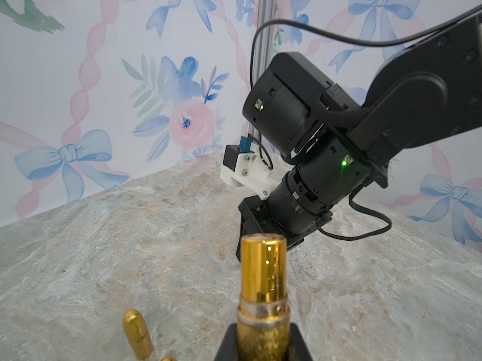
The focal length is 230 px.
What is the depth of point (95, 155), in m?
0.447
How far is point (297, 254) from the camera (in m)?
0.396
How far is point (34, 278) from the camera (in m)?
0.306
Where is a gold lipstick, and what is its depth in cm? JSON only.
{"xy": [262, 312], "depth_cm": 6.7}
